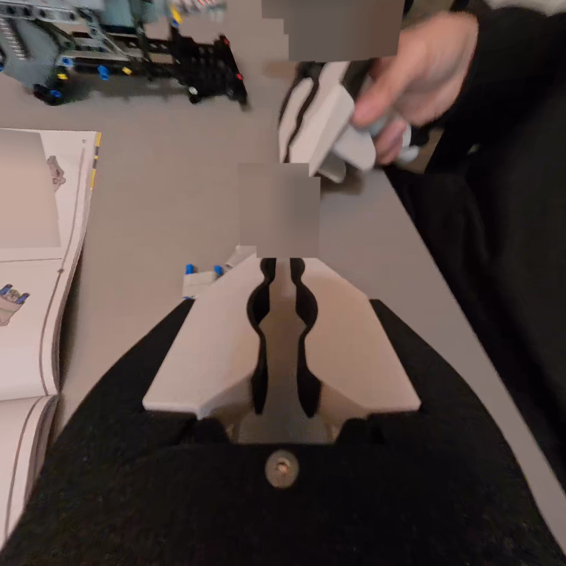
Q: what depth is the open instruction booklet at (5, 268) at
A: 167 millimeters
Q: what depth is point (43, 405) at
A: 141 millimeters
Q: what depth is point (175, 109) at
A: 243 millimeters
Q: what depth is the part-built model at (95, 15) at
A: 198 millimeters
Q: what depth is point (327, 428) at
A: 168 millimeters
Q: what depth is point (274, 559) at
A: 41 millimeters
